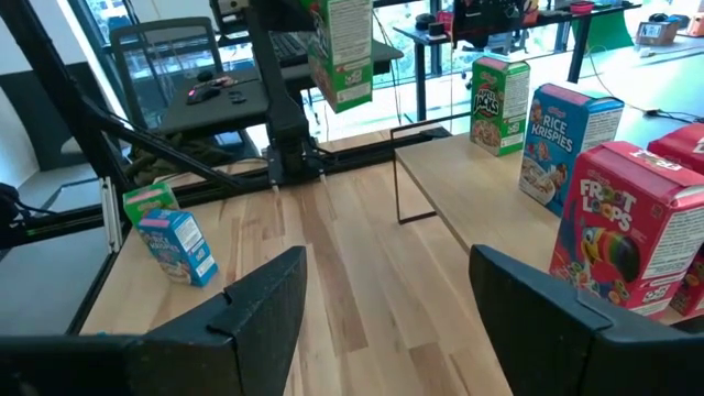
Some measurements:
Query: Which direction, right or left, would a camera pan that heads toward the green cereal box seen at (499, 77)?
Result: right
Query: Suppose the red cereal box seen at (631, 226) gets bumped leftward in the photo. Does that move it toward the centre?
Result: yes
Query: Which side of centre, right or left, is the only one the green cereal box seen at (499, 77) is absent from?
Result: left
